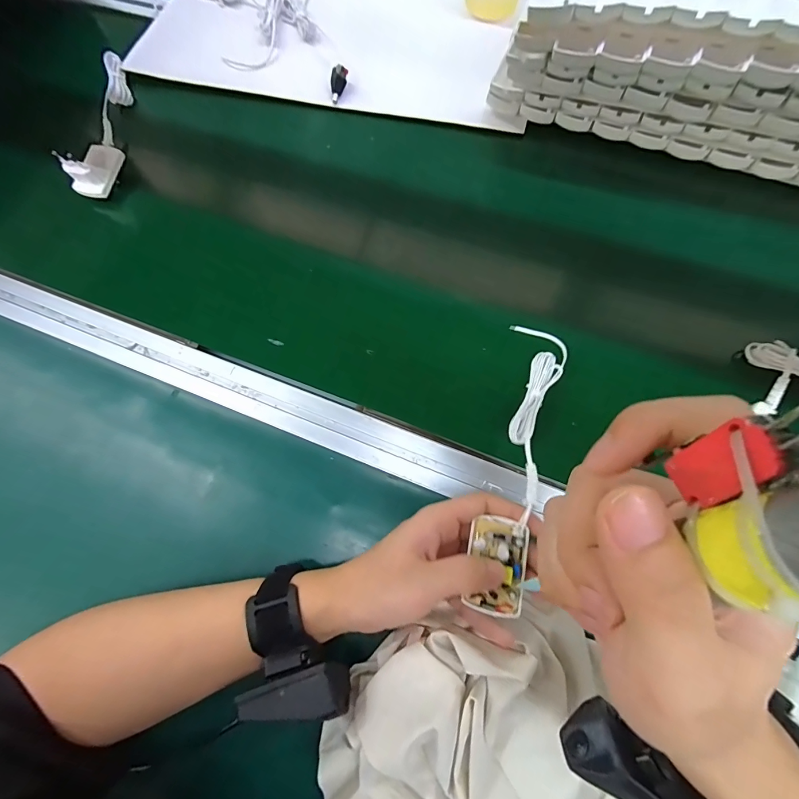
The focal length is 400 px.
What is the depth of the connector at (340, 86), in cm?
47.4
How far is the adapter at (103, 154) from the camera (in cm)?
46.7
